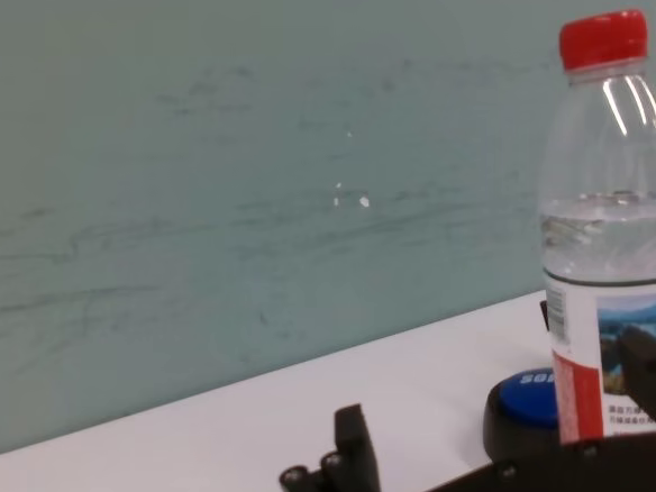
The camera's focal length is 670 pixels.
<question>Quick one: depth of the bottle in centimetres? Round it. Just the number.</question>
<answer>26</answer>
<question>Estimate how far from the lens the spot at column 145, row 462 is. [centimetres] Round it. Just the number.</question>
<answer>44</answer>
